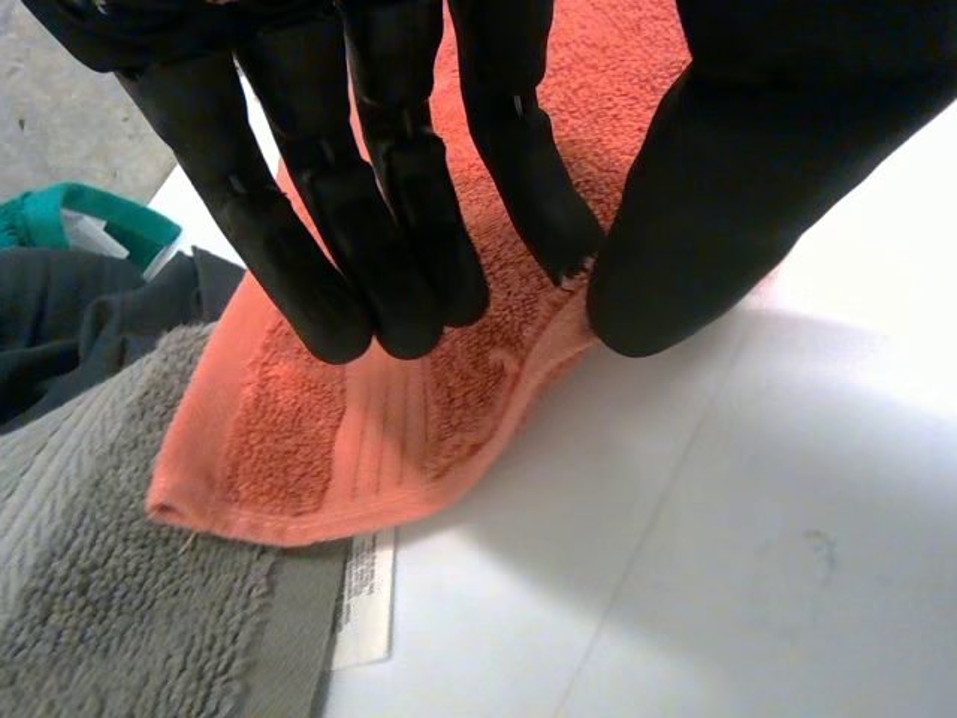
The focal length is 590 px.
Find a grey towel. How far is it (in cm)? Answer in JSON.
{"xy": [106, 567], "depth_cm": 13.2}
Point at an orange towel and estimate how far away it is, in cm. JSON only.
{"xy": [346, 434], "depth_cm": 15.4}
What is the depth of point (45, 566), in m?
0.13
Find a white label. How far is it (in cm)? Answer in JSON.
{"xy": [362, 599], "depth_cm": 14.2}
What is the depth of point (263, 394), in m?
0.16
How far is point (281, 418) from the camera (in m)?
0.16
